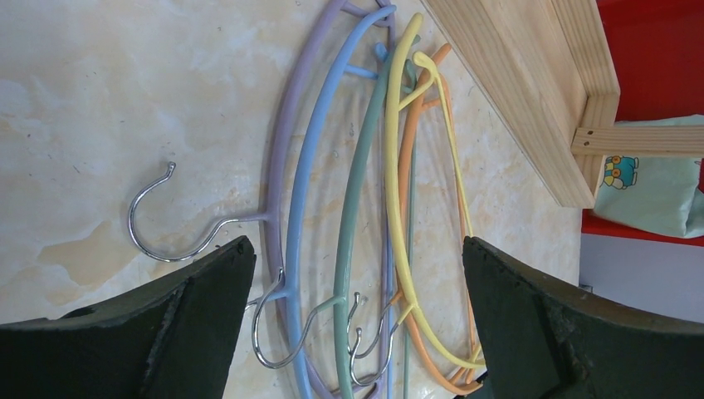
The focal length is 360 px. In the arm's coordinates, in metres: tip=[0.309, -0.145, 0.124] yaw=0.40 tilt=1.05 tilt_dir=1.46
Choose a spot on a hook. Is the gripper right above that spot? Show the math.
Hook: at (255, 218)
Going straight down, the gripper lands at: (249, 227)
Offset right in the image ≈ 0.004 m
Offset up in the image ≈ 0.006 m
Image right, in the arm's axes = (cos(yaw), sin(yaw)) = (cos(0.40), sin(0.40)) = (0.921, 0.389)
Image up, in the arm's axes = (-sin(yaw), cos(yaw)) = (-0.389, 0.921)
Move = offset right * image right + offset up * image up = 0.004 * (0.921, 0.389) + 0.006 * (-0.389, 0.921) = (0.001, 0.007) m
Goal = tip + move = (0.309, -0.145) + (0.001, 0.007) = (0.310, -0.138) m
Length of the move = sqrt(0.001^2 + 0.007^2) = 0.007 m
Lined up (within 0.02 m)? 0.007 < 0.02, so yes
